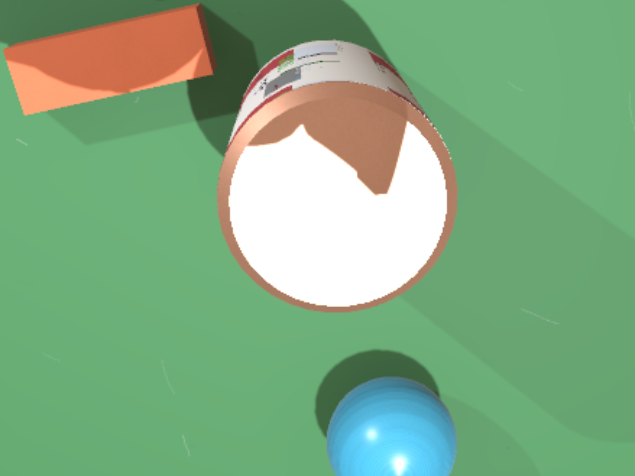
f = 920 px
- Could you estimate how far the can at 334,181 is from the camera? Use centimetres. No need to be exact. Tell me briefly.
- 28cm, roughly.
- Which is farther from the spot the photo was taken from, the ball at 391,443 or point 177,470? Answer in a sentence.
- I think point 177,470.
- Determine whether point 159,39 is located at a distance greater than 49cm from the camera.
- No.
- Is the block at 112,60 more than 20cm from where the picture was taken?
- Yes.
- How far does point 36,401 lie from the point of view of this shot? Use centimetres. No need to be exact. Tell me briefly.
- Close to 42cm.
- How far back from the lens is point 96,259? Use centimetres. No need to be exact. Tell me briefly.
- Somewhere near 40cm.
